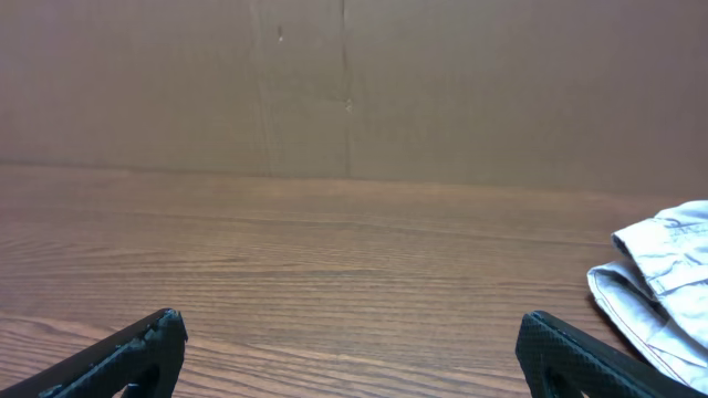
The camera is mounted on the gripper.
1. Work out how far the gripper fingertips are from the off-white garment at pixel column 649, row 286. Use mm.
329 mm
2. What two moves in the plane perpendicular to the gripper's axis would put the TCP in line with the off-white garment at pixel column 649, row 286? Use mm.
252 mm right, 123 mm down
